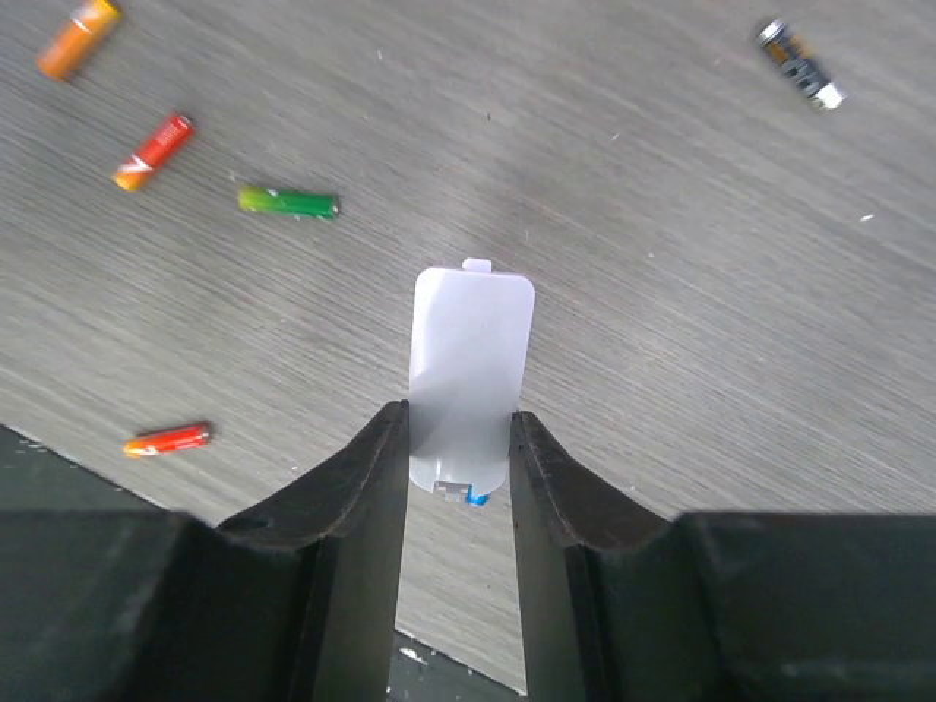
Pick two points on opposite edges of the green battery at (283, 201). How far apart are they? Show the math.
True size: about 4.5 cm
Edges: (238, 197), (338, 208)
Apparent size = sqrt((338 - 238)^2 + (208 - 197)^2) = 101 px
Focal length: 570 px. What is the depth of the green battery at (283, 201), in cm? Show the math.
Distance from the camera = focal length * true size / apparent size = 570 * 4.5 / 101 = 25.4 cm
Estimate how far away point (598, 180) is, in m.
0.247
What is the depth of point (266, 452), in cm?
28.8
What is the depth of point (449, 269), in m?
0.128
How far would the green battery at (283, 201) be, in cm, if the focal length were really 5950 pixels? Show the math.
Distance from the camera = focal length * true size / apparent size = 5950 * 4.5 / 101 = 265.1 cm
